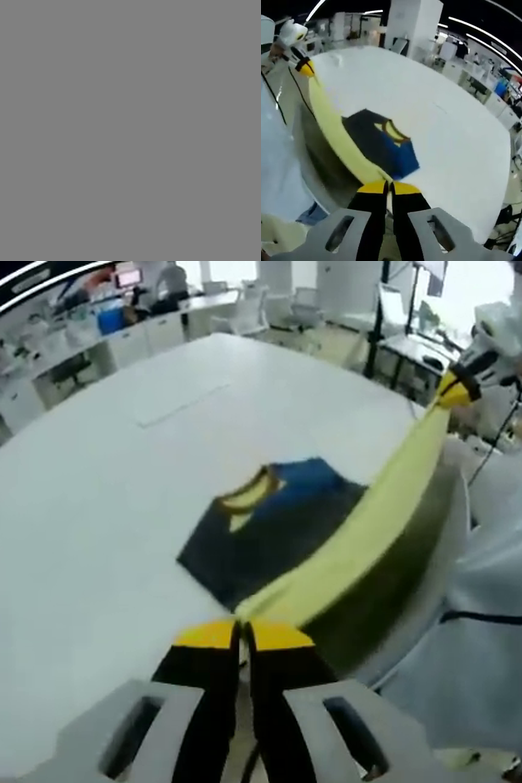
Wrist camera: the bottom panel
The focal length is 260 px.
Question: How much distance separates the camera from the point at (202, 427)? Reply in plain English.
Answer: The distance from the camera to the point at (202, 427) is 0.599 m.

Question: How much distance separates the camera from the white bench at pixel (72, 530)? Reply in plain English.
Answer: The distance from the camera to the white bench at pixel (72, 530) is 0.427 m.

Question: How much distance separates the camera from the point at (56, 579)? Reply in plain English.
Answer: The distance from the camera to the point at (56, 579) is 0.363 m.

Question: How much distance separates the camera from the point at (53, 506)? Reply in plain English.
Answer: The distance from the camera to the point at (53, 506) is 0.461 m.

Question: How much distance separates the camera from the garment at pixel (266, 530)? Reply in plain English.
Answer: The distance from the camera to the garment at pixel (266, 530) is 0.432 m.

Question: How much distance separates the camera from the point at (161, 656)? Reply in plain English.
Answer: The distance from the camera to the point at (161, 656) is 0.312 m.

